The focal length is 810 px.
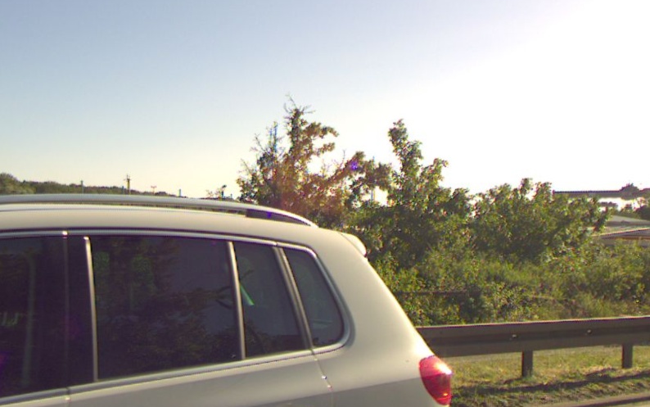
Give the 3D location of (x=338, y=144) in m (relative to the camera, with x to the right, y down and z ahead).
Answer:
(0.22, -1.08, 16.01)

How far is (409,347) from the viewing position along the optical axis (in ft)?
9.96

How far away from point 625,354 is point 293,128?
7945 mm

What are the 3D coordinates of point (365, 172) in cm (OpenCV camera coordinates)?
(73, -58, 1615)

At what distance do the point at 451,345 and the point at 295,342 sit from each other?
773mm

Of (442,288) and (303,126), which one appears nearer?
(442,288)

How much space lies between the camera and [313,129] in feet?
55.4

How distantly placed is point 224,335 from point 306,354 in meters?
0.33

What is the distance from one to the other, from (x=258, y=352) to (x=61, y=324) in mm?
763

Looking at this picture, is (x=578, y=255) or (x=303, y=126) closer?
(x=303, y=126)

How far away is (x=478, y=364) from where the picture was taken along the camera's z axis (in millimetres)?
3336

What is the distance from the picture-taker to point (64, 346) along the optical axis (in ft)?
7.24

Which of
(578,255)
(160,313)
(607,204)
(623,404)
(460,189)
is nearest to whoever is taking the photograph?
(160,313)

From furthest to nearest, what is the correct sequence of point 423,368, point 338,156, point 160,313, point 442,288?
1. point 338,156
2. point 442,288
3. point 423,368
4. point 160,313

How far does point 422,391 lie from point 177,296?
3.17 ft

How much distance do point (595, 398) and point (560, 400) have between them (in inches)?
221

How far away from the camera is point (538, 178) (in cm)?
2032

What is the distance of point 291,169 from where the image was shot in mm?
15471

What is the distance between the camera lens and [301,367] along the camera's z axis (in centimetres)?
286

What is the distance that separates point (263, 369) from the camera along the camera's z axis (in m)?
2.80

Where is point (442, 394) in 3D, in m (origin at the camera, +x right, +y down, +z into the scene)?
(0.43, 0.69, 3.12)

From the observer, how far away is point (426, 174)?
58.3ft

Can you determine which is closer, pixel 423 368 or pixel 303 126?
pixel 423 368
